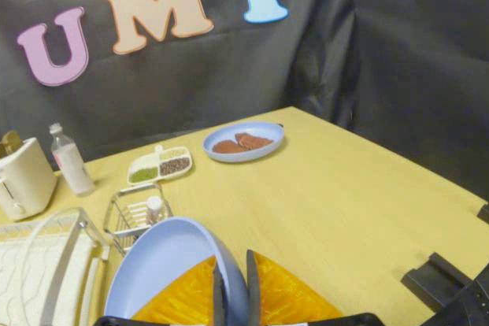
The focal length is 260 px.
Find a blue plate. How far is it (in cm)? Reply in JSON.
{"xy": [267, 130], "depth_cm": 65.4}
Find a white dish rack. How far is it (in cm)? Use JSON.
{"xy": [29, 248], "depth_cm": 32.4}
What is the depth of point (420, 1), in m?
0.535
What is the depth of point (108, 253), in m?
0.337
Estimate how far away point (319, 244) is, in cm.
31.2
